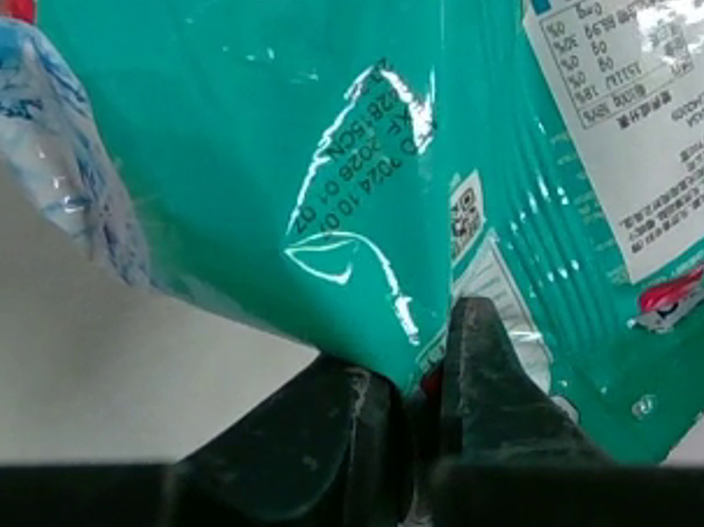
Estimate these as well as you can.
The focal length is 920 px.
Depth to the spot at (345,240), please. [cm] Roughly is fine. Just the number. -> 10
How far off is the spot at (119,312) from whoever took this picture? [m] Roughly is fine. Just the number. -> 0.22
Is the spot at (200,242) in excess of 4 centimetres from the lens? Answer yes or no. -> yes
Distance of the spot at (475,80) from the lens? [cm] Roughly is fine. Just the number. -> 11
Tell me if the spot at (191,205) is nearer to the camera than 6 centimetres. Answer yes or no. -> no
